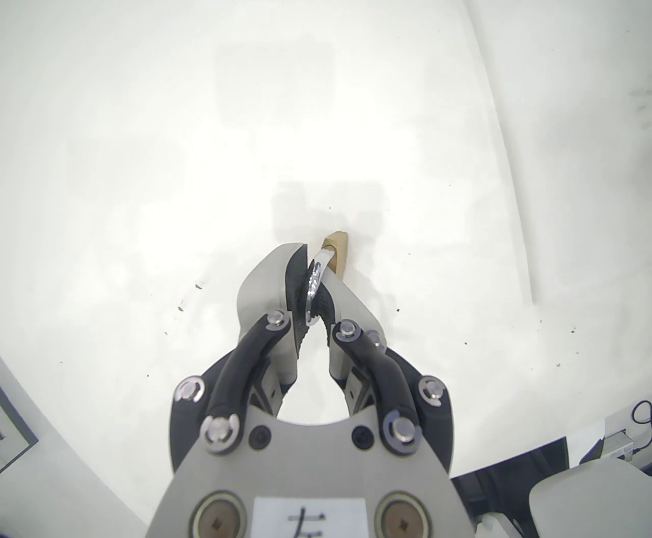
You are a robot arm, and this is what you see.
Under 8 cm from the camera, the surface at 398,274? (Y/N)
N.
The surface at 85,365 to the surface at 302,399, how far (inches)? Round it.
Approx. 8 in.
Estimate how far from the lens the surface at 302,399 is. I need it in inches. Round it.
Approx. 8 in.
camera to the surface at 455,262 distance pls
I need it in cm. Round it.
Approx. 16 cm.
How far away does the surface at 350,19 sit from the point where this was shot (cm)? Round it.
Approx. 13 cm.
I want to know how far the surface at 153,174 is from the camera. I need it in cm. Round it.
Approx. 16 cm.
